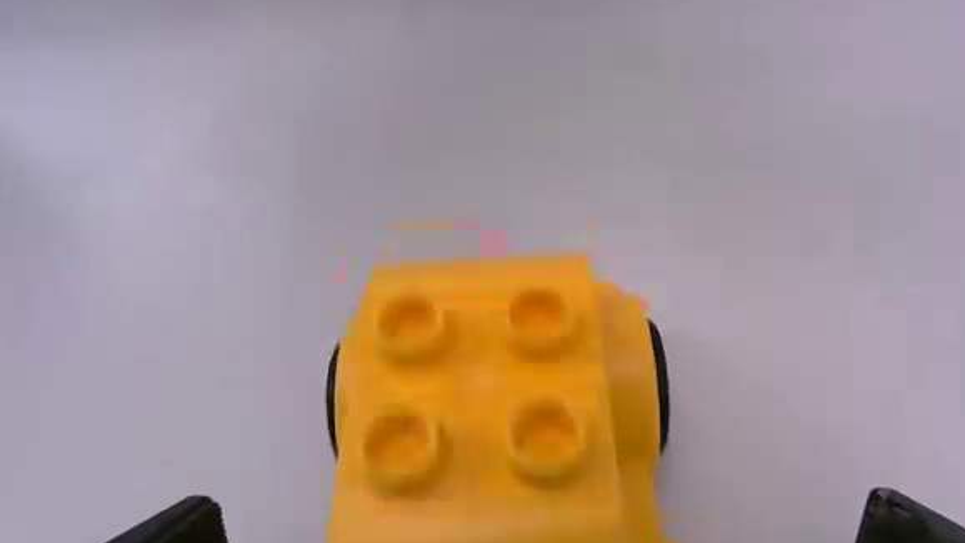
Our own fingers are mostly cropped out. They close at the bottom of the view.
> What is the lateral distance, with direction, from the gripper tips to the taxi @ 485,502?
Left 0.6 cm.
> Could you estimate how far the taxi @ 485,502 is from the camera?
About 7.7 cm.
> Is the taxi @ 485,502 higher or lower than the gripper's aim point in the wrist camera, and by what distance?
Up 1.7 cm.
